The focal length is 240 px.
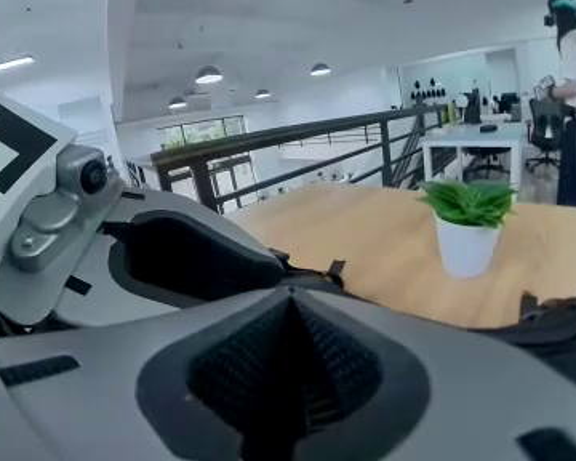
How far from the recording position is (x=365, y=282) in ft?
1.324

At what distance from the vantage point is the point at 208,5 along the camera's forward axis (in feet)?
9.712

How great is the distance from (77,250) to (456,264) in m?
0.441

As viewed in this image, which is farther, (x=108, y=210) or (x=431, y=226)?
(x=431, y=226)

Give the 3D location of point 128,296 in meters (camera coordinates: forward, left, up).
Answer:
(0.096, 0.068, -0.032)

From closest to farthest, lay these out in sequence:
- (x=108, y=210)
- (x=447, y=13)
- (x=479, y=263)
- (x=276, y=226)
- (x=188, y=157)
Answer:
(x=108, y=210) → (x=479, y=263) → (x=276, y=226) → (x=188, y=157) → (x=447, y=13)

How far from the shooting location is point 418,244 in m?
0.463

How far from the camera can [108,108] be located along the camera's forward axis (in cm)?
383.0

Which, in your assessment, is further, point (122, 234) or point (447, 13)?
point (447, 13)

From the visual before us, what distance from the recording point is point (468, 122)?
2.122 m

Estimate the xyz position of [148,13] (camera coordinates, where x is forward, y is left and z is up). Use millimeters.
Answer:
(2695, 2472, 3528)

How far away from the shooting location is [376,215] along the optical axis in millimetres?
629

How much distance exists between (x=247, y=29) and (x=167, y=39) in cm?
173.4

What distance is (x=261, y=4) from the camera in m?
3.239

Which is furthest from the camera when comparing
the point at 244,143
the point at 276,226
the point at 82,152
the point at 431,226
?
the point at 244,143

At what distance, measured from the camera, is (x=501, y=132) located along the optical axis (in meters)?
1.456

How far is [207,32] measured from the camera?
3.741 metres

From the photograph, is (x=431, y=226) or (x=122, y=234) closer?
(x=122, y=234)

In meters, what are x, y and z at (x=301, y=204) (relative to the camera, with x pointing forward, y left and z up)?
(0.833, -0.047, 0.090)

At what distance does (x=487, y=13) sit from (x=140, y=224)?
6625mm

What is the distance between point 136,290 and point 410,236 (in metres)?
0.515

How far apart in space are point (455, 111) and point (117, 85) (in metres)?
4.925

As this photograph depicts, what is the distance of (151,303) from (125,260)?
0.027m
